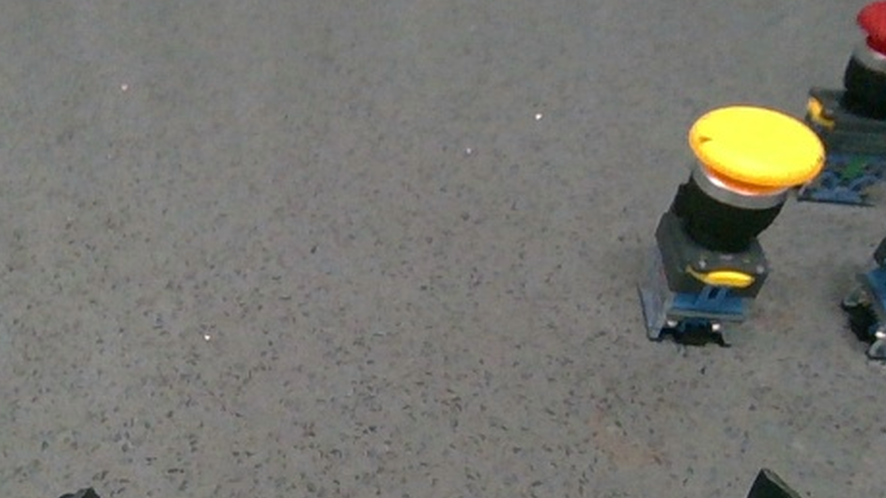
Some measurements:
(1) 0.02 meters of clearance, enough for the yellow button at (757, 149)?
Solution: no
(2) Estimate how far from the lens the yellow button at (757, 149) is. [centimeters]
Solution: 22.7 centimeters
